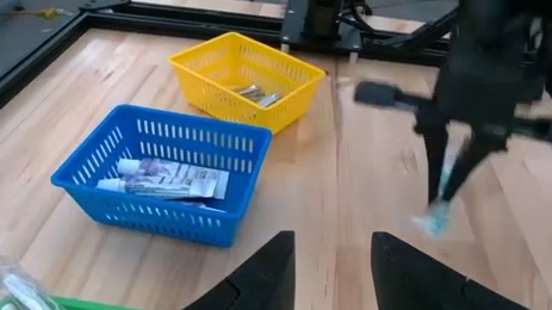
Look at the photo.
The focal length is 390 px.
How far away along the pointing direction is the white cap seen at (128, 165) from the gripper fingertips (mm)? Tell me briefly. -> About 247mm along the axis.
From the tips of the fingers, how far is it to the blue bin seen at (142, 132) (mm)? Tell me briefly. -> Estimated at 324mm.
Give me the side offset to the white cap seen at (128, 165), measured from the fingertips. (Unit: mm) Tell me briefly. -> I'd say 171mm to the left.
